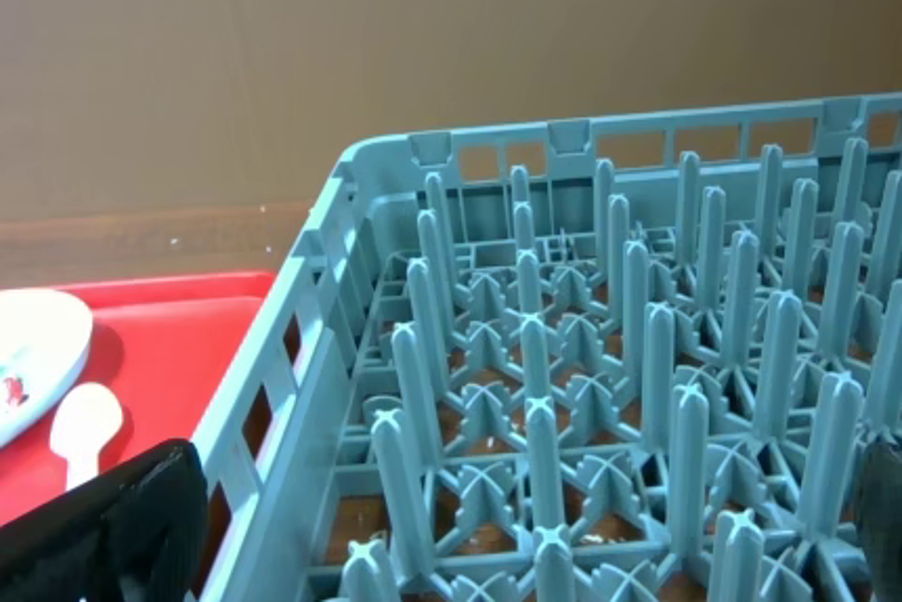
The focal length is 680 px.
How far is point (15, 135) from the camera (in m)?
0.59
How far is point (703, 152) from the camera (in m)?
0.49
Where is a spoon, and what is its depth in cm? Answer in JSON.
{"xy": [82, 420], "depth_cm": 36.1}
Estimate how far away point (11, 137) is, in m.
0.59
